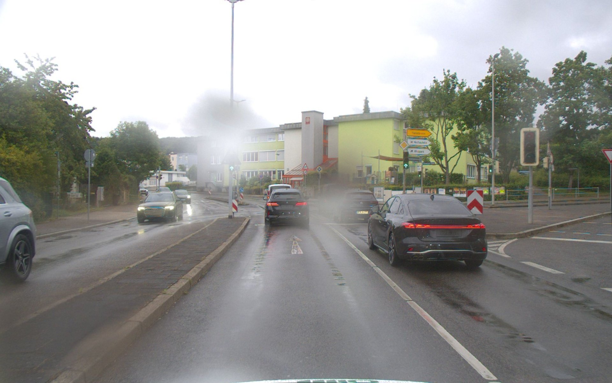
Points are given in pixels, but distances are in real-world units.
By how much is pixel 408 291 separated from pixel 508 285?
1815 millimetres

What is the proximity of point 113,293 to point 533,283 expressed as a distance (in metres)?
6.62

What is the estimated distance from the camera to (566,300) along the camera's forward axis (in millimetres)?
7213

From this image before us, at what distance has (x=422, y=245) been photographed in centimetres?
955

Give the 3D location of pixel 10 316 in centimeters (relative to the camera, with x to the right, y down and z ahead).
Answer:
(-357, 145, 612)

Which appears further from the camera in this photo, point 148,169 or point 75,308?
point 148,169

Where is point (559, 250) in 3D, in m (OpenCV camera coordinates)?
(6.19, 1.47, 12.79)

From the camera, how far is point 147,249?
506 inches

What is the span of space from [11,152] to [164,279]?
54.0 ft

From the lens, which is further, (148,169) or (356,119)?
(356,119)

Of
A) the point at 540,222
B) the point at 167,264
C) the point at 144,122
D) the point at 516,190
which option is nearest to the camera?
the point at 167,264

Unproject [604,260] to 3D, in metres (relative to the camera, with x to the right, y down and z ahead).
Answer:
(6.34, 1.48, 11.11)

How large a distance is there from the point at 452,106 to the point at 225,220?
35.9 meters

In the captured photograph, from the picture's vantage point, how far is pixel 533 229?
1651 centimetres

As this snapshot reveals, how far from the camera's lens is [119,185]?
45.9 m

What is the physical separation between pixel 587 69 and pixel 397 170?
24044 mm

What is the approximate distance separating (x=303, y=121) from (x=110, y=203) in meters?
37.9

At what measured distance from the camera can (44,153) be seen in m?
25.1

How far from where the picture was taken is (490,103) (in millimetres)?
52179

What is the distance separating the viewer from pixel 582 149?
49.4 meters

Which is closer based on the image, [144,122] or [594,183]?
[594,183]

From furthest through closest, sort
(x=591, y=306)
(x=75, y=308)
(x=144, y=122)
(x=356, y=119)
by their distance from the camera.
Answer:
1. (x=356, y=119)
2. (x=144, y=122)
3. (x=591, y=306)
4. (x=75, y=308)

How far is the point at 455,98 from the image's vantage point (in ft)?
182
